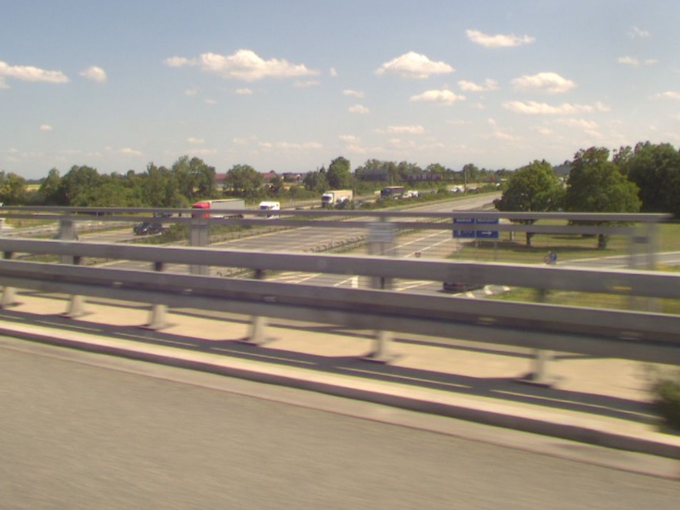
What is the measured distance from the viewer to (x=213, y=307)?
6952mm

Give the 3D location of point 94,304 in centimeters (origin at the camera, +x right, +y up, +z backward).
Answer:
(-300, -58, -911)

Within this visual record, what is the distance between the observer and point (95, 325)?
26.1 feet

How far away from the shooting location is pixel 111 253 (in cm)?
802

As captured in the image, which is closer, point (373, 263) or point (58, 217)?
point (373, 263)

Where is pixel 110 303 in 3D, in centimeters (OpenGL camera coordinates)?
(-281, -57, -908)

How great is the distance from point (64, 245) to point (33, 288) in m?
0.57

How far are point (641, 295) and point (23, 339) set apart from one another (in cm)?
588

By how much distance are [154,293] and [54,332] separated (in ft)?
4.02

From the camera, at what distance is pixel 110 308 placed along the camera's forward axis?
29.1 feet

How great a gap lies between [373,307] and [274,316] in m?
0.97

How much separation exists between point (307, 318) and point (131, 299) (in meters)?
2.18

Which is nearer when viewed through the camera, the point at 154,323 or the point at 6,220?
the point at 154,323

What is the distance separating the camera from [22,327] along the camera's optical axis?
7997mm

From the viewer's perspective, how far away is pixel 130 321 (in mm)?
8162

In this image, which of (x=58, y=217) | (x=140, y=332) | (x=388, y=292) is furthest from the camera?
(x=58, y=217)

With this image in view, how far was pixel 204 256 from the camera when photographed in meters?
7.29

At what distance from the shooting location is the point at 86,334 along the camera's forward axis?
298 inches

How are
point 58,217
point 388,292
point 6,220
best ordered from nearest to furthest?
point 388,292, point 58,217, point 6,220

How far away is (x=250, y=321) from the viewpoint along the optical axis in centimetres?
799

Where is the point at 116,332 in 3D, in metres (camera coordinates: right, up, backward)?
(-2.28, -0.76, -7.61)

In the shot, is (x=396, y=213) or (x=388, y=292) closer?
(x=388, y=292)

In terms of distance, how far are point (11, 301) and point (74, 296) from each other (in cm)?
135
